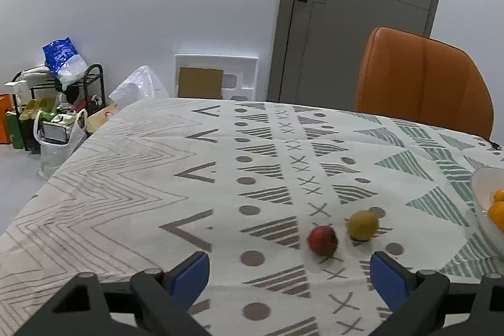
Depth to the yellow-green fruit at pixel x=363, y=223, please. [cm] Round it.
approx. 25 centimeters

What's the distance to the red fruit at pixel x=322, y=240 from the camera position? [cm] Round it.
approx. 23 centimeters

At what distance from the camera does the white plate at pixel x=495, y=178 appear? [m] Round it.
approx. 0.34 meters

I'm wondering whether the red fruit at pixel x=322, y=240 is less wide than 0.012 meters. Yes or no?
no

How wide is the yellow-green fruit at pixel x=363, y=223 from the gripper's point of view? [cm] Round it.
approx. 3 centimeters

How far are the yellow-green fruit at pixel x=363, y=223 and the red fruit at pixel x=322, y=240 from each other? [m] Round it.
approx. 0.04 meters

